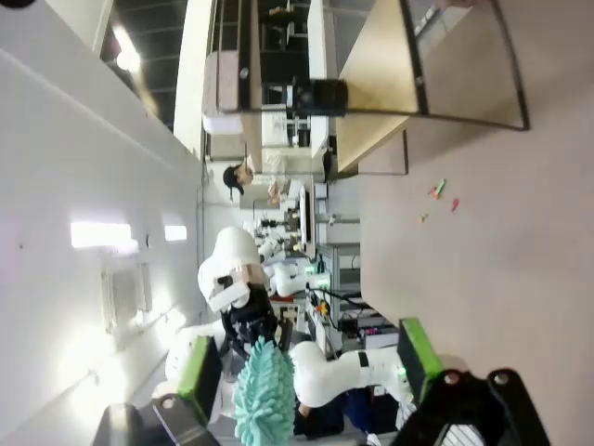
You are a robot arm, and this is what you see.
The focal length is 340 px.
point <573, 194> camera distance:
27.8 centimeters
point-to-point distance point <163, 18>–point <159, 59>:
71.0 centimeters
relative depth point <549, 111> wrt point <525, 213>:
-8.0 centimeters
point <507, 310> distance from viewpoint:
42.0 centimeters
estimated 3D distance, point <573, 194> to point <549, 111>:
10.7 centimeters
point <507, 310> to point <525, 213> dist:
14.7 centimeters
